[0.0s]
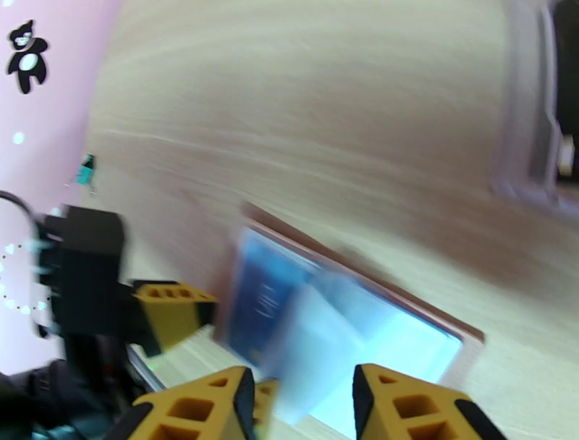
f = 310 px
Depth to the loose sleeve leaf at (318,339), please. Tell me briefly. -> Close to 6.3 in.
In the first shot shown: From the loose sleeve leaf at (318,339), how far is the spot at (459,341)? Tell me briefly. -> They're about 3.0 in apart.
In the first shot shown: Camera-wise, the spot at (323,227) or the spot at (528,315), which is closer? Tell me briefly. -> The spot at (528,315) sits closer.
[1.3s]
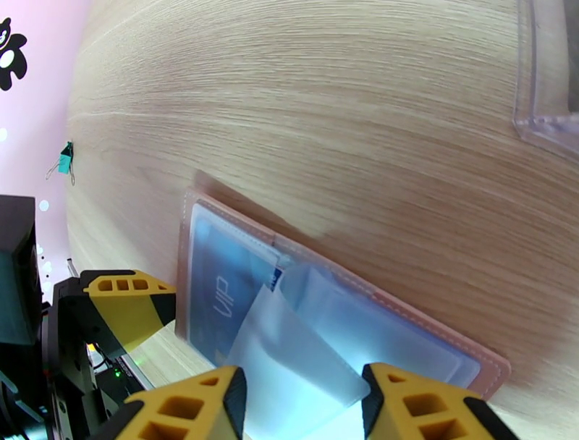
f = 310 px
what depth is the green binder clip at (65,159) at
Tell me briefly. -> Close to 12.7 in.
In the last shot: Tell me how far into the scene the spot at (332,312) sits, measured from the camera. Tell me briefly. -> Its depth is about 4.3 in.
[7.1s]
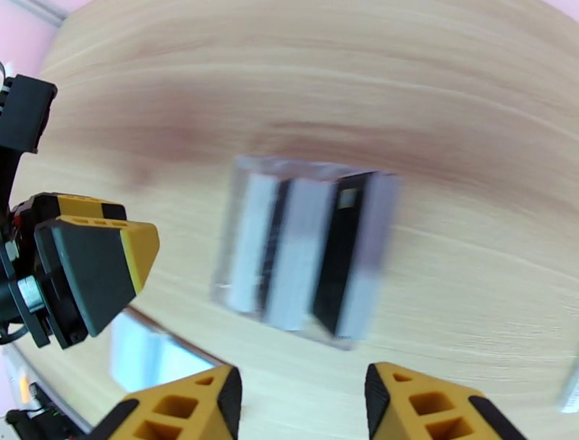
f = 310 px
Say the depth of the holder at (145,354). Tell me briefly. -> Around 10.3 in.
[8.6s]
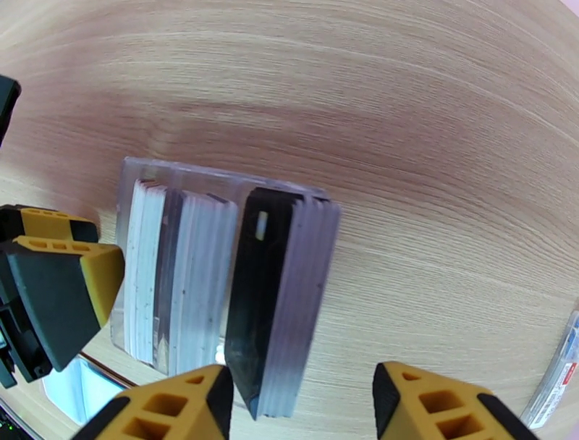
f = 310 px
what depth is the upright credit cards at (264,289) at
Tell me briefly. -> The depth is 4.1 in.
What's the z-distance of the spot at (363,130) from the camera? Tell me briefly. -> I'd estimate 6.6 in.
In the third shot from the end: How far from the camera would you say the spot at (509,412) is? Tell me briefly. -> Maybe 2.9 in.
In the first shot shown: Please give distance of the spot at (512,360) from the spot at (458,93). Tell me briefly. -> The distance is about 5.1 in.
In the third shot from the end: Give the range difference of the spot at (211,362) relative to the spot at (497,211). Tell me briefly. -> Roughly 3.3 in farther from the camera.
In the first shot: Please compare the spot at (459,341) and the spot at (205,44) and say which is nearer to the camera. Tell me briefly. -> It looks like the spot at (459,341) is nearer.
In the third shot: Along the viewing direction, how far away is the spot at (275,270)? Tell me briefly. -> About 7.0 in from the camera.
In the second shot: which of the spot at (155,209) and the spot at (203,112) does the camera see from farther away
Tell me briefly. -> That's the spot at (155,209).
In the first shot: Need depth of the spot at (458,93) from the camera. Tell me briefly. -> That's 4.5 in.
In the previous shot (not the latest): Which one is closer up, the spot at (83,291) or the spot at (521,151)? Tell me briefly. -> Looks like the spot at (83,291).
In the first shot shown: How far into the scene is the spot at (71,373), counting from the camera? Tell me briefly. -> It's roughly 4.7 in from the lens.
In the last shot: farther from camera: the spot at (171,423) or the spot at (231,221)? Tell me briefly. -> I'd go with the spot at (231,221).
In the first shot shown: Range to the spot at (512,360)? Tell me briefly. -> Roughly 4.2 in from the viewpoint.
